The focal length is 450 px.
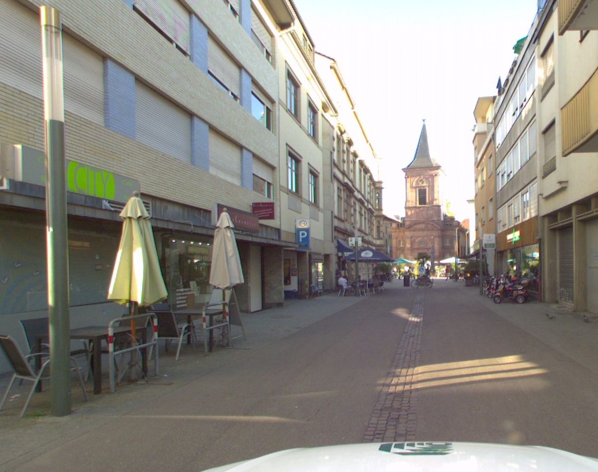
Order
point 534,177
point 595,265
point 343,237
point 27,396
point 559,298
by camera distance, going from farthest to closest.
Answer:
point 343,237
point 534,177
point 559,298
point 595,265
point 27,396

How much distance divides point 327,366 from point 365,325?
5646mm

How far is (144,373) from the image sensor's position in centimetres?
749

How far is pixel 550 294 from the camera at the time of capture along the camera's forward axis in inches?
659

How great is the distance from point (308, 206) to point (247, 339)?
15.3 meters

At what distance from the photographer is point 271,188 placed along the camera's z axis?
20.1 meters

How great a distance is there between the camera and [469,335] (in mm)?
9800

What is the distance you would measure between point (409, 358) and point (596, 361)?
3.16 metres

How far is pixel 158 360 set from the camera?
7.35 metres

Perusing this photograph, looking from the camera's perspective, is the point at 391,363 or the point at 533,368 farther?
the point at 391,363

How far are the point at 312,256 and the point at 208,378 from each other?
59.7 feet

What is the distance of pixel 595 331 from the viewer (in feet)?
29.9

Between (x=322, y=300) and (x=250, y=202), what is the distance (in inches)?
324

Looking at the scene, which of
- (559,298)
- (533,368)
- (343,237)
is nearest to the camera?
(533,368)

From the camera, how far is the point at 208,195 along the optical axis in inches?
555

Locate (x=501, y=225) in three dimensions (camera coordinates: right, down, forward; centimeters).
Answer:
(1346, -80, 2781)

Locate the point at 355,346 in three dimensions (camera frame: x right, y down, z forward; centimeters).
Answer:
(117, 221, 896)

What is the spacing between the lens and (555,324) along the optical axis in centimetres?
1075

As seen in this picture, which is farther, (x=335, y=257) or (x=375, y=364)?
(x=335, y=257)

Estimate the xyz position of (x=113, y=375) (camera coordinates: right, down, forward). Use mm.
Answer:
(-2277, 1795, 6410)

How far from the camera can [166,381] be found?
6.86 m

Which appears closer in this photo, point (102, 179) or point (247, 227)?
point (102, 179)

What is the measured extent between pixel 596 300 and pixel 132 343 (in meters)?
12.9
